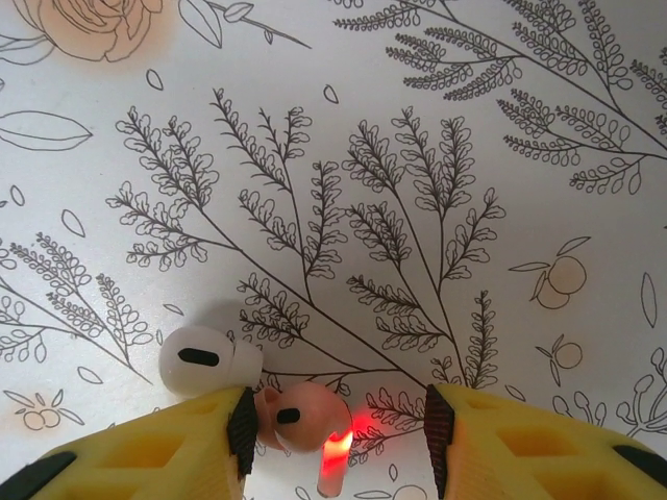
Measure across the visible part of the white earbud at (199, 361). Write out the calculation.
Real span ~ 2.2 cm
Edges: (158, 361), (262, 361)
Span in the image = 262 - 158 = 104 px
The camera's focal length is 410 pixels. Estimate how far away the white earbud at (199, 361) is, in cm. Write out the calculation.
Distance = focal length * real span / span in the image = 410 * 2.2 / 104 = 8.7 cm
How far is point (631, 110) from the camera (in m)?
0.089
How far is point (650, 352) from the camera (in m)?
0.100
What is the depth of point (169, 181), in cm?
9.0
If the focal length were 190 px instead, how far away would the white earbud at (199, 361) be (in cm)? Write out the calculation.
Distance = focal length * real span / span in the image = 190 * 2.2 / 104 = 4.0 cm
